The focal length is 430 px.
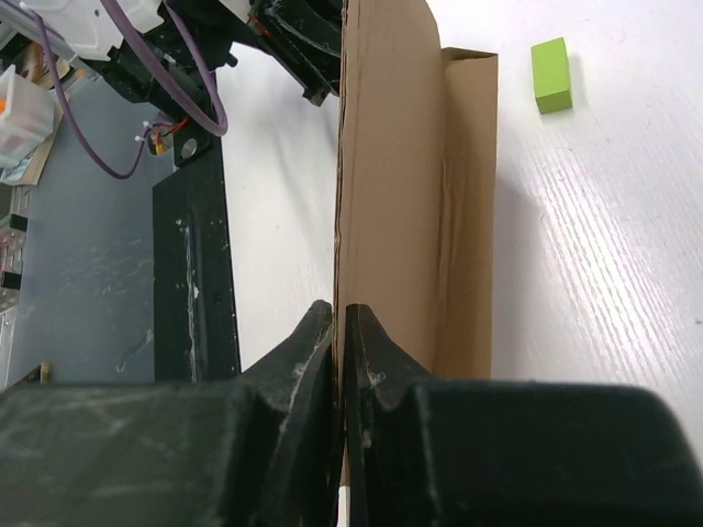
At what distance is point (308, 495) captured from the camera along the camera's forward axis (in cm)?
6.7

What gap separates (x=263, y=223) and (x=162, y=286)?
0.17 m

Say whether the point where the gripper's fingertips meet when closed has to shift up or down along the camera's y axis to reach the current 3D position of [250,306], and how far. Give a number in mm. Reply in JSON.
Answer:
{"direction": "down", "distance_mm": 32}

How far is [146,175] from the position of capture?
2.103ft

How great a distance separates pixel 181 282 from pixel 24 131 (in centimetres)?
55.3

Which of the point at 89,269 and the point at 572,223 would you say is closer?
the point at 572,223

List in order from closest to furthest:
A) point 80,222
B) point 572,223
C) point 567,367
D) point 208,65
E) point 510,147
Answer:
point 567,367, point 572,223, point 510,147, point 208,65, point 80,222

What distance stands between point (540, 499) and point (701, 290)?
32.0 cm

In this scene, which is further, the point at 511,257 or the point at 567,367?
the point at 511,257

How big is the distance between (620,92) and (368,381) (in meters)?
0.35

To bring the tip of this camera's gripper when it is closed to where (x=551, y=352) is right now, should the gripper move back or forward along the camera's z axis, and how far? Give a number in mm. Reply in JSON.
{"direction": "forward", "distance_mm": 155}

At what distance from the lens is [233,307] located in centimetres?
47.8

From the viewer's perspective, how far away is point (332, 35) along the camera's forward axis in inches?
11.56

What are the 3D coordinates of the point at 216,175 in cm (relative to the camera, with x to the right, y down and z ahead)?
(-16.9, -10.9, 55.3)

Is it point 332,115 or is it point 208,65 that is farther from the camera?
point 332,115

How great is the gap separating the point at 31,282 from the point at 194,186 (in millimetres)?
420

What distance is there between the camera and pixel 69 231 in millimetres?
724

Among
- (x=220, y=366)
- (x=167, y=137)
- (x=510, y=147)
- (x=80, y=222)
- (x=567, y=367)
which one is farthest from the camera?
(x=80, y=222)

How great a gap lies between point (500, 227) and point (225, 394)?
34.3cm

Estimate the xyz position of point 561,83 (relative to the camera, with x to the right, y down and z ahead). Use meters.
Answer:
(0.163, -0.135, 0.326)

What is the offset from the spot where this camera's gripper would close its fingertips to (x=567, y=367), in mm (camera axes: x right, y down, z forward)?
(154, 56, 148)

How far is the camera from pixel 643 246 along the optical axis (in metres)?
0.29

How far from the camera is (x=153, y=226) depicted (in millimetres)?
596

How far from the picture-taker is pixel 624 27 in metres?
0.34

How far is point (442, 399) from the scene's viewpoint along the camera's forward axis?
3.3cm

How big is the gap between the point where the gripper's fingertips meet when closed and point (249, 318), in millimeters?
333

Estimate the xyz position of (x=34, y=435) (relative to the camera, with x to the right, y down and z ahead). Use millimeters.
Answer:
(-23, 13, 31)
